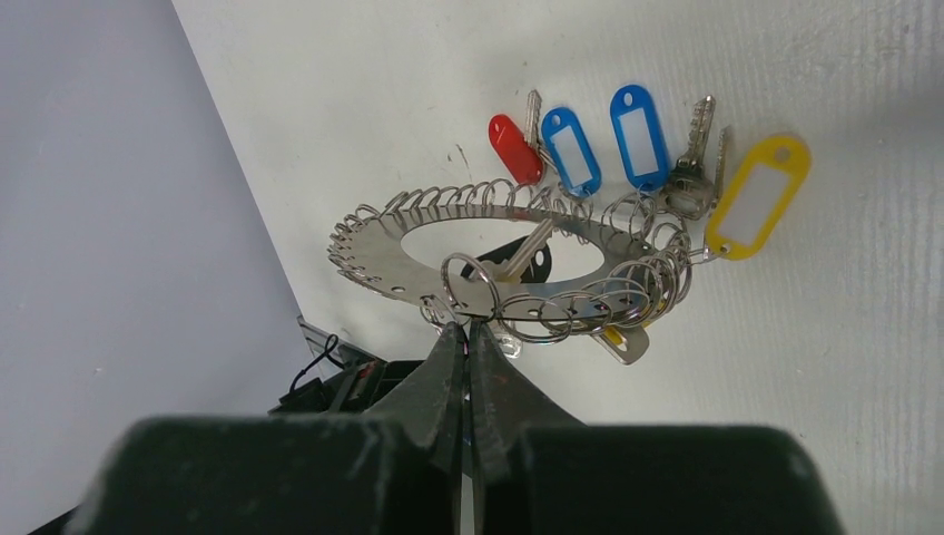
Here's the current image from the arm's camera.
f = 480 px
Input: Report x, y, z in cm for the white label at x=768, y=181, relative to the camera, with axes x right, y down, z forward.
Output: (11.5, -3.5, 18.5)
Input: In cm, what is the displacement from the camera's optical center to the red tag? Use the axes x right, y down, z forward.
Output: (2.7, -6.7, 27.9)
